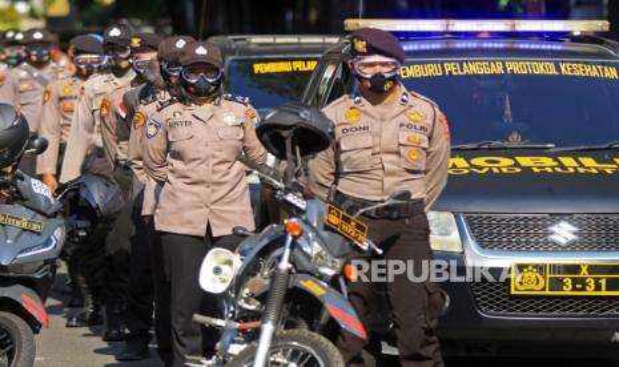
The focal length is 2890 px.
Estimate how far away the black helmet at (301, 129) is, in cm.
1228.2
